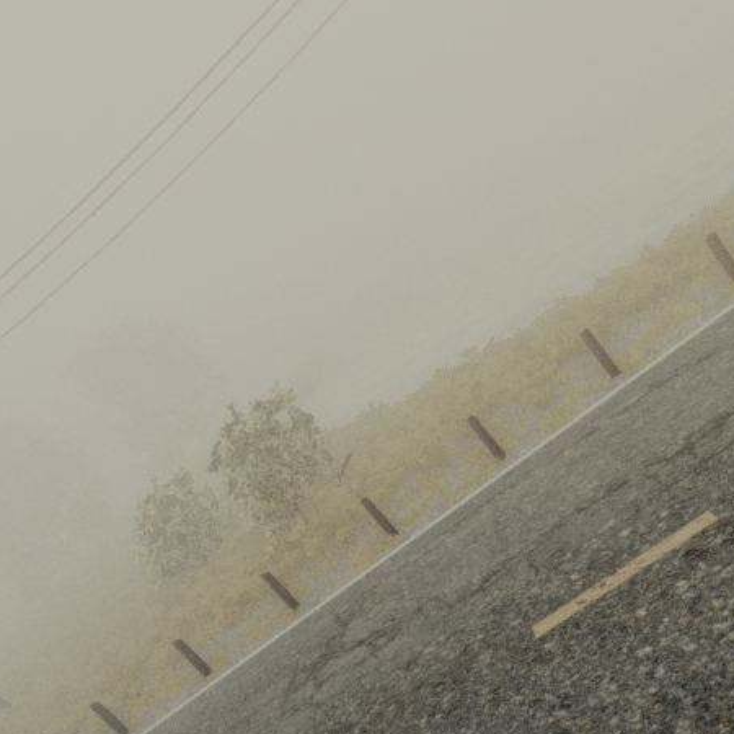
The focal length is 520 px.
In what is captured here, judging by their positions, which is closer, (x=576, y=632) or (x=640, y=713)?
(x=640, y=713)

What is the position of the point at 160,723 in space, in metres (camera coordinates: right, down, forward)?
(-4.14, 7.13, 10.04)

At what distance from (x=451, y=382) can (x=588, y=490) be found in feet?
26.6

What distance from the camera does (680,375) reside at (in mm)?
8043

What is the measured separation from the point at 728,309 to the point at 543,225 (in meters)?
21.5

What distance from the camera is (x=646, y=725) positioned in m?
4.30

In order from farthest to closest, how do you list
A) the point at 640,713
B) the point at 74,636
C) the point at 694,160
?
the point at 74,636 → the point at 694,160 → the point at 640,713

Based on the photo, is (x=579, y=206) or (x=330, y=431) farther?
(x=579, y=206)

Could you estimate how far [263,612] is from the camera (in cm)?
1150

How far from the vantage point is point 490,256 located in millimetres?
32690

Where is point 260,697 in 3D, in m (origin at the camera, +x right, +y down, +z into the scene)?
(-1.77, 5.42, 8.33)

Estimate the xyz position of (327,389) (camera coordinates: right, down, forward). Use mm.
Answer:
(-2612, 1432, 32910)

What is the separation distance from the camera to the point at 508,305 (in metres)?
20.3

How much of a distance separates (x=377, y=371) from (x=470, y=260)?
14.3 meters

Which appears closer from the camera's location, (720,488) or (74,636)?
(720,488)

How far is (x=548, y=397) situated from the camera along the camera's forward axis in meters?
10.7

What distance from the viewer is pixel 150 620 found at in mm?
16411

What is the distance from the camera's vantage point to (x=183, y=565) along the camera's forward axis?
1799 cm

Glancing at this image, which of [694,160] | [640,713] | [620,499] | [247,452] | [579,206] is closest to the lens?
[640,713]
